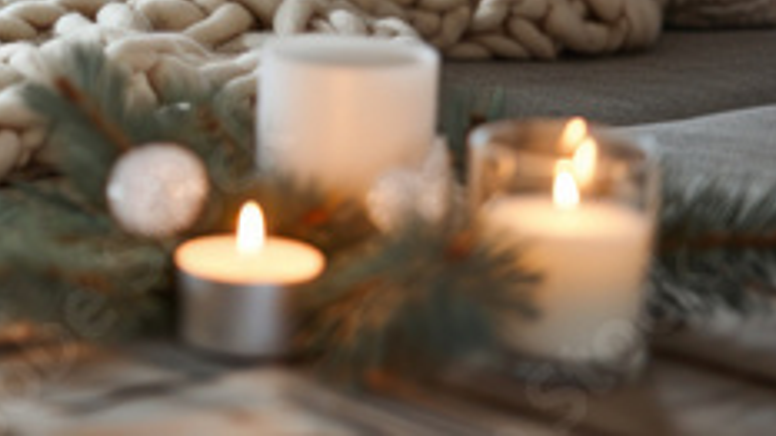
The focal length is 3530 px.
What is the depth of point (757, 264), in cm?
167.3
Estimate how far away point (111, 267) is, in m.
1.65
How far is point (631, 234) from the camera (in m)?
1.59
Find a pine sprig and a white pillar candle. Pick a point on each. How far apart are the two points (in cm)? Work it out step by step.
Pine sprig: pixel (727, 247), depth: about 168.0 cm
White pillar candle: pixel (344, 108), depth: about 166.6 cm
Offset in the image plane: about 19.5 cm
Depth offset = 168.0 - 166.6 = 1.4 cm
Total distance = sqrt(offset in the image plane^2 + depth offset^2) = sqrt(19.5^2 + 1.4^2) = 19.6 cm
